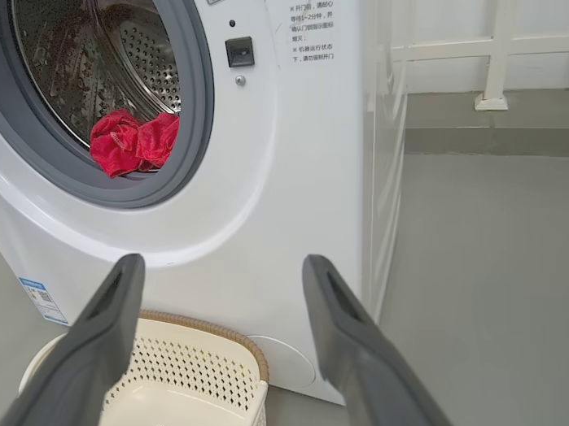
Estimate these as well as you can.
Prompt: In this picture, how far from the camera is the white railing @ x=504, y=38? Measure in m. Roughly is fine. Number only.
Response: 1.11

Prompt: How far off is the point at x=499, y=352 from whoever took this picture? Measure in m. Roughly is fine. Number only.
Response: 0.63

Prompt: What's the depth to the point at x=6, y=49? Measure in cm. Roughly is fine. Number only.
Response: 47

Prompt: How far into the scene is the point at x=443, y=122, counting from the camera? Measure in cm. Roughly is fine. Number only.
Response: 118

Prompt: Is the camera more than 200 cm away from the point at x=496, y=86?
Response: No

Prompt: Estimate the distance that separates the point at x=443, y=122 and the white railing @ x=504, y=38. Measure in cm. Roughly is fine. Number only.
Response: 24

